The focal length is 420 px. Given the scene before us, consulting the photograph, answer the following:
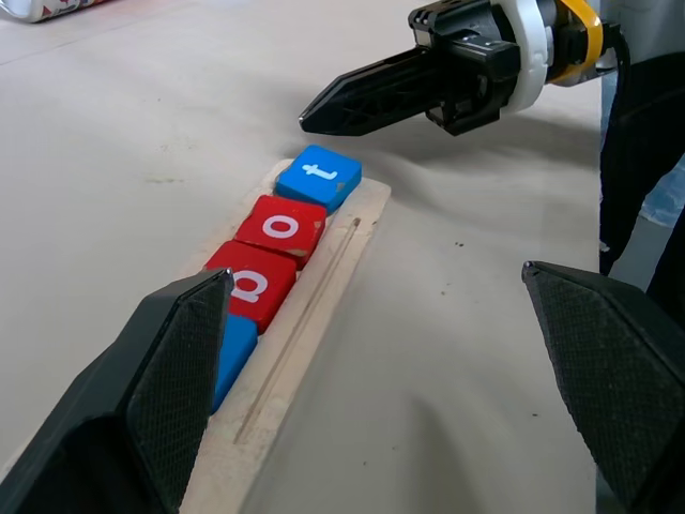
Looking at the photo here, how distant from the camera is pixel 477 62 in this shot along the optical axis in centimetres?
18.4

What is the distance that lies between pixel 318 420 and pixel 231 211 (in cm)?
10.8

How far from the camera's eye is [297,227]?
178mm

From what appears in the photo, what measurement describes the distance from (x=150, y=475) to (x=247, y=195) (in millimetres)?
158

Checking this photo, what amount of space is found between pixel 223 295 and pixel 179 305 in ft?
0.077

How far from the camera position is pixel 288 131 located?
0.253 meters

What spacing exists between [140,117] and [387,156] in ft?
0.486

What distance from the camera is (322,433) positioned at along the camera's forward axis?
126mm

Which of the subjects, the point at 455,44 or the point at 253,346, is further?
the point at 455,44

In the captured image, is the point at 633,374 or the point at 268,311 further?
the point at 268,311

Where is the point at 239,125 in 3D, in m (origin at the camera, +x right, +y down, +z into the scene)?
(-0.063, -0.079, 0.253)

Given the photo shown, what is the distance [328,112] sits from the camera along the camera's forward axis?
211 millimetres

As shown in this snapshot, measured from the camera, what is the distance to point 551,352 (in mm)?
91

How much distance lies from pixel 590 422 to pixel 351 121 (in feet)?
0.570

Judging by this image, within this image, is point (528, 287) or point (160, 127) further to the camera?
point (160, 127)

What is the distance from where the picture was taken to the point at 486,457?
0.408ft

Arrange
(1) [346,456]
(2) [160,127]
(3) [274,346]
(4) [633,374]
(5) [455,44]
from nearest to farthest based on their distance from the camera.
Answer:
(4) [633,374]
(1) [346,456]
(3) [274,346]
(5) [455,44]
(2) [160,127]

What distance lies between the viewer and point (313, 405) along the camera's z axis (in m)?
0.131

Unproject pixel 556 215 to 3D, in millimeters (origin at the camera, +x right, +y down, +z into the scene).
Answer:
(110, -22, 219)

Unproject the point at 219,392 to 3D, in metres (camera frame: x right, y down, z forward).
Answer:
(-0.037, 0.040, 0.125)

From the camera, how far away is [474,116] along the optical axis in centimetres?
21.1

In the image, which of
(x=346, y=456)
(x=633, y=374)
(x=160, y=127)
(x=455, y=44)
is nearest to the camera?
(x=633, y=374)

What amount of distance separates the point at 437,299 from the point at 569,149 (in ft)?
0.568
